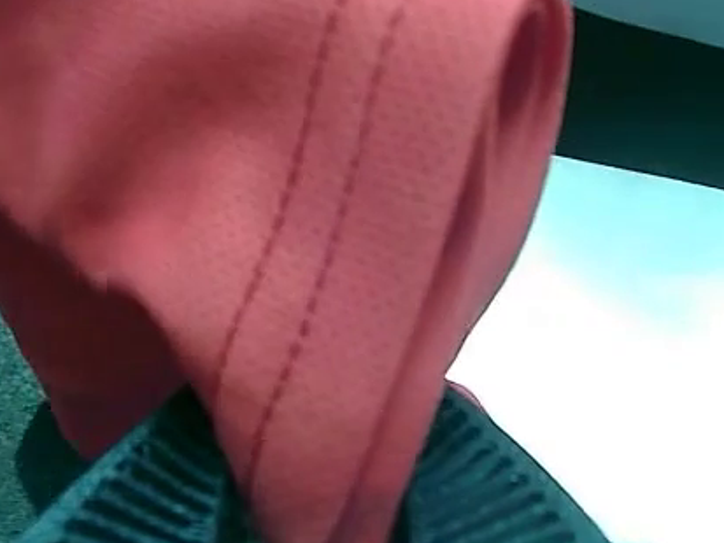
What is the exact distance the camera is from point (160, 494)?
3.75 inches

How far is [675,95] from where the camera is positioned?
39.2cm

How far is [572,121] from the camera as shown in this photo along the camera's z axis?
38.0 centimetres

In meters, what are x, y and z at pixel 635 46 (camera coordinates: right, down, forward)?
(0.139, -0.115, 0.397)

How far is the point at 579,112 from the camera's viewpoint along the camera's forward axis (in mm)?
382

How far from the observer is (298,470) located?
9.2cm

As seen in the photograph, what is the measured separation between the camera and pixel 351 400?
0.290 feet

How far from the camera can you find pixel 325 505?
9.2cm

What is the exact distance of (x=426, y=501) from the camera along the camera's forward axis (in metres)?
0.095

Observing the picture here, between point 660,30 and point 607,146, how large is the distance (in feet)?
0.272

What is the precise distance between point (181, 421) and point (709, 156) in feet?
1.139

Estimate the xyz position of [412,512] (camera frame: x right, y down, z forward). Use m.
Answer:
(0.006, 0.028, 0.093)

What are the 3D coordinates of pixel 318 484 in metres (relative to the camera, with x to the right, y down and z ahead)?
(-0.005, 0.024, 0.091)

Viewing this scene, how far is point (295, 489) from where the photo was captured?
93 mm
